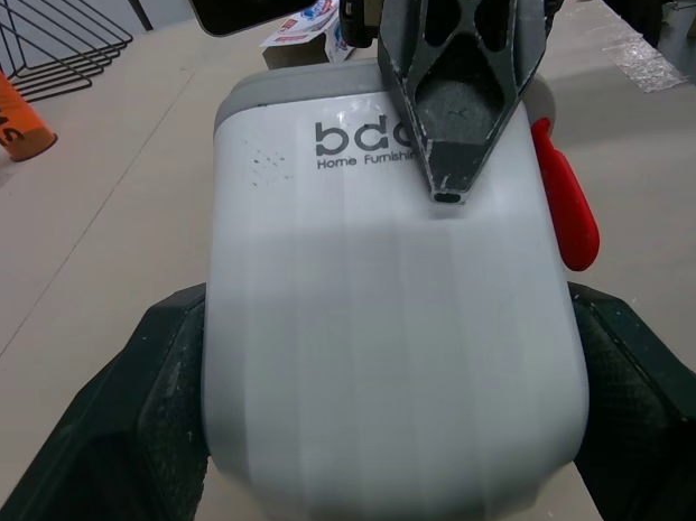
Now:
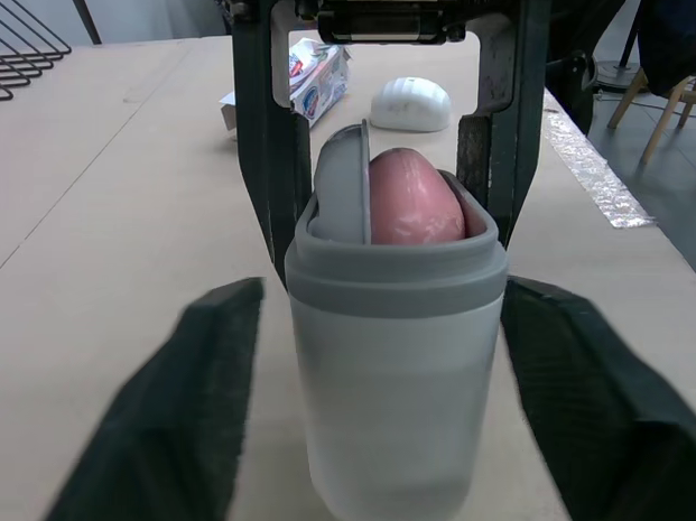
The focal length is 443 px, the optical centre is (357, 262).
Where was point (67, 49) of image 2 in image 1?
[130, 38]
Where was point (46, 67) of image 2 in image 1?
[115, 56]
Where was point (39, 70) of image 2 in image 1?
[110, 58]
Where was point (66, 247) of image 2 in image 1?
[148, 184]
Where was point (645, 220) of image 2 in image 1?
[679, 80]
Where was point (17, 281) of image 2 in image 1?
[115, 213]
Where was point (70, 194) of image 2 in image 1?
[146, 146]
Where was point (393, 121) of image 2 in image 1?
hidden
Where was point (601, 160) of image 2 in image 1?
[637, 36]
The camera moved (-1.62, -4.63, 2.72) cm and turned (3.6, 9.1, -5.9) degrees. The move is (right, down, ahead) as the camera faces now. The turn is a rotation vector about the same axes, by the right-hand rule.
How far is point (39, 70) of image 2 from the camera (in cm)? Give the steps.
Same point in image 1: (110, 58)
Lens distortion: small
With the camera's turn undone = (110, 58) rotated by (-3.6, -9.1, 5.9) degrees = (41, 42)
Disparity in y = 42 - 70 = -28 px
Pixels from centre = 42 - 262 = -220 px
Depth = (focal length * move down - pixels from centre * move ahead) / disparity = (443 * (-4.63) - (-220) * 2.72) / (-28) = (-2051.09 - (-598.4)) / (-28) = -1452.69 / (-28) = 51.9 cm
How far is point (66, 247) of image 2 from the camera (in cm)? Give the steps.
Same point in image 1: (148, 184)
Lens distortion: small
With the camera's turn undone = (148, 184) rotated by (-3.6, -9.1, 5.9) degrees = (66, 180)
Disparity in y = 180 - 247 = -67 px
Pixels from centre = 180 - 262 = -82 px
Depth = (focal length * move down - pixels from centre * move ahead) / disparity = (443 * (-4.63) - (-82) * 2.72) / (-67) = (-2051.09 - (-223.04)) / (-67) = -1828.05 / (-67) = 27.3 cm
